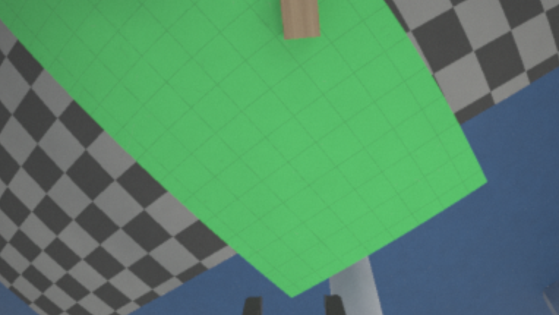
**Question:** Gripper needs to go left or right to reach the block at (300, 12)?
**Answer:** right

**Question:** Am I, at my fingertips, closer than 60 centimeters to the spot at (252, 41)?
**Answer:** yes

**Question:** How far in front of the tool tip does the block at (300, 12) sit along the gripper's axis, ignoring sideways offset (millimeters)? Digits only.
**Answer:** 258

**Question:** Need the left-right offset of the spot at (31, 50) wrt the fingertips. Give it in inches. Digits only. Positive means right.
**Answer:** -12

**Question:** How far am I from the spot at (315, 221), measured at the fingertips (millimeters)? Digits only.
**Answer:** 333

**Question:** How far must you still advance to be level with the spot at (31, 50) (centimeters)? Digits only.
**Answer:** 28

